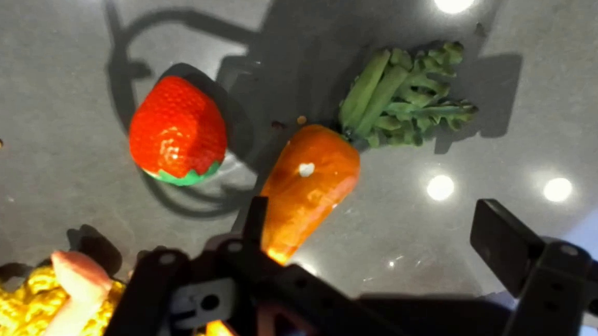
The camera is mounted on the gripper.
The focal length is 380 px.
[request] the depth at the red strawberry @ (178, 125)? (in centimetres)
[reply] 16.7
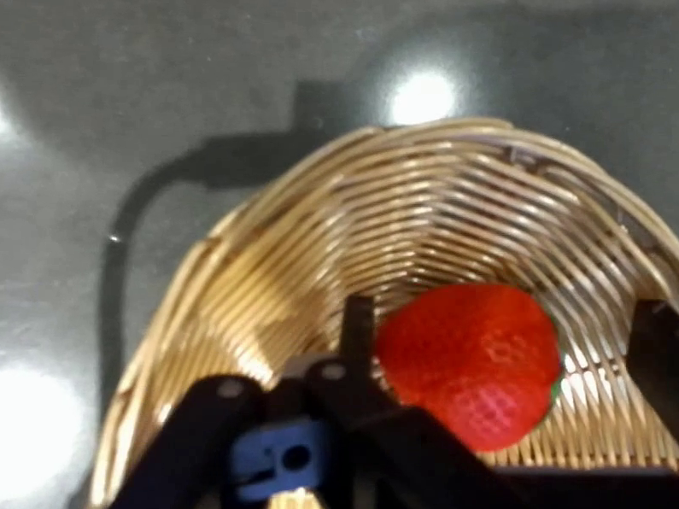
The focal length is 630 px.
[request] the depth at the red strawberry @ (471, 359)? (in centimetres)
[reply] 14.8
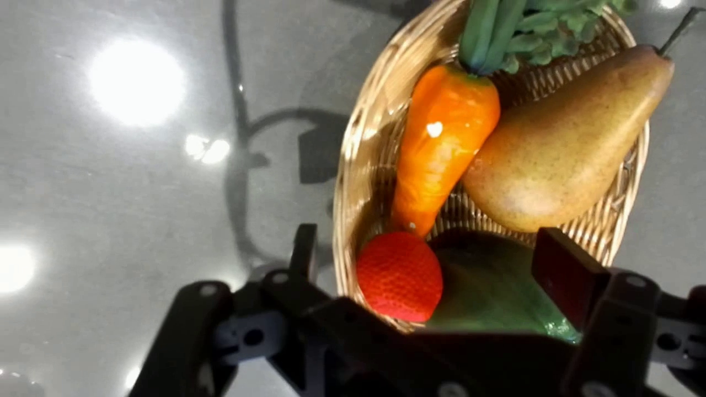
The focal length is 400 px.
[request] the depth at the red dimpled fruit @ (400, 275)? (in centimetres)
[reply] 19.2
